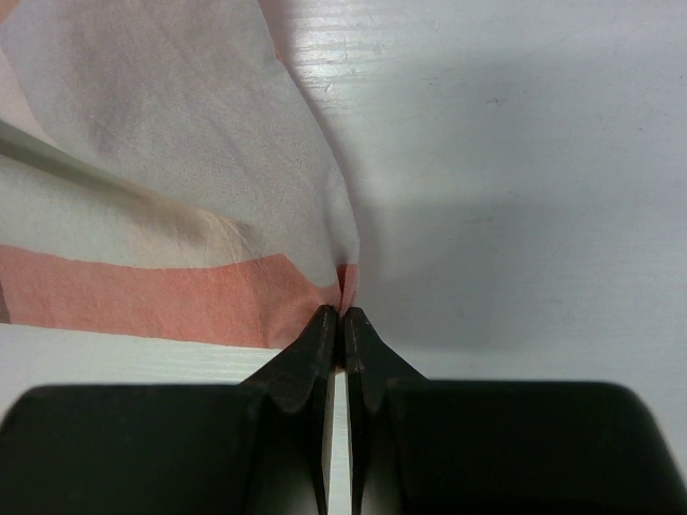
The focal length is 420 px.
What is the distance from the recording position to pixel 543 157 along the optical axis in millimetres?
133

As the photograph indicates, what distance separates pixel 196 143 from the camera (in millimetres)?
134

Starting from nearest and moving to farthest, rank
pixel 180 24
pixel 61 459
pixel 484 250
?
pixel 61 459 < pixel 180 24 < pixel 484 250

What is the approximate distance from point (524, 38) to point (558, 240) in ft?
0.214

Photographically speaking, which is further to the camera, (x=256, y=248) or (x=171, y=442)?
(x=256, y=248)

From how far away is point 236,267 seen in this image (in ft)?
0.496

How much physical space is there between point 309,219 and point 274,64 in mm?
50

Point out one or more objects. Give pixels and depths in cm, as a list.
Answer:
- bare table [515,161]: 13.4 cm
- placemat [161,215]: 14.7 cm

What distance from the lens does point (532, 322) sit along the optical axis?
0.505 ft

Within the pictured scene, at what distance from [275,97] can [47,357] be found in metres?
0.147

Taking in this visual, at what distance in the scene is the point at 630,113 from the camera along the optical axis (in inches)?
4.99

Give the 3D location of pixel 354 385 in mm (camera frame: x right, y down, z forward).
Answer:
(3, 24, 78)

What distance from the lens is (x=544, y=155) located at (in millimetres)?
133

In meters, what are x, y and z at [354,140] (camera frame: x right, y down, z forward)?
(0.005, -0.037, 0.136)

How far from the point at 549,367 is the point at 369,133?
0.363 feet

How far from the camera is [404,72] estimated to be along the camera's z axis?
128 mm

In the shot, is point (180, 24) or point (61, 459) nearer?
point (61, 459)

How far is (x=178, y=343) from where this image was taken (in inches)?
6.71
